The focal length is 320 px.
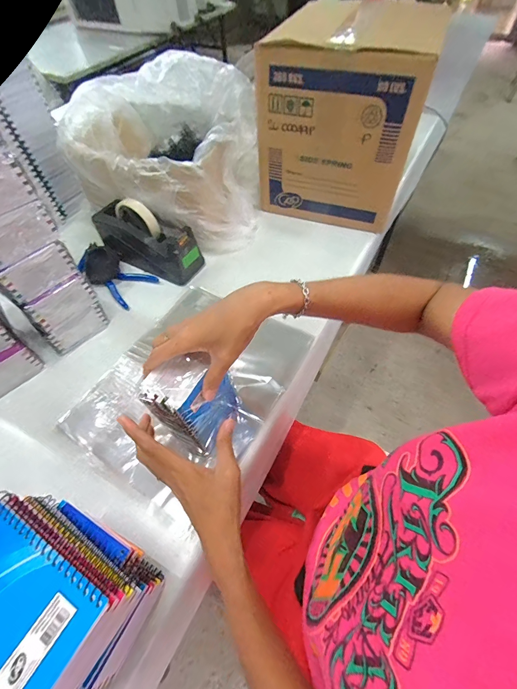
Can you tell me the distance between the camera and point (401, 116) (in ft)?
1.652

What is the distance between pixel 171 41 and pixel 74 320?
82.82 inches

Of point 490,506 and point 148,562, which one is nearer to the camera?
point 490,506

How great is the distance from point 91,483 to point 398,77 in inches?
27.67

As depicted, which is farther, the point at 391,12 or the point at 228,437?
the point at 391,12

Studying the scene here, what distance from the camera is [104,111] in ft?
1.952

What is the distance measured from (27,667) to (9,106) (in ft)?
2.560

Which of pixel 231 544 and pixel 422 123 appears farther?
pixel 422 123

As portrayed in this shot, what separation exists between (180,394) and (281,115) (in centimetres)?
52.1

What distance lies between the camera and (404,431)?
1228 mm

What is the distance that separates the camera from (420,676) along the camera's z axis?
0.180 meters

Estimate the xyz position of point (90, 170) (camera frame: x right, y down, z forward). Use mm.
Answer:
(-292, -302, 563)

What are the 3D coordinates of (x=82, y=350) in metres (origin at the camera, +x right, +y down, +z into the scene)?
(-0.291, 0.009, 0.537)

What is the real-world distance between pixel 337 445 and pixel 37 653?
19.84 inches

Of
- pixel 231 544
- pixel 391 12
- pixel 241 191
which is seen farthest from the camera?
pixel 391 12

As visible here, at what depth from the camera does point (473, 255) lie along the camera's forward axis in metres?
1.585

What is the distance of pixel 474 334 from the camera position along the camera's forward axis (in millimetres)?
280

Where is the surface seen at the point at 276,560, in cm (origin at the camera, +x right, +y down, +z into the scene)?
(2.9, 34.3, 51.5)

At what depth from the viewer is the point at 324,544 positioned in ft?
1.270

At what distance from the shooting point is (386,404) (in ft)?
4.237

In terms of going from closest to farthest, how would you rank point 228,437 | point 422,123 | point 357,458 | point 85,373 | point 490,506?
1. point 490,506
2. point 228,437
3. point 85,373
4. point 357,458
5. point 422,123

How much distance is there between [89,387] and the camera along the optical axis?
501 millimetres

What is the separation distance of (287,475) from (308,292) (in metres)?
0.421
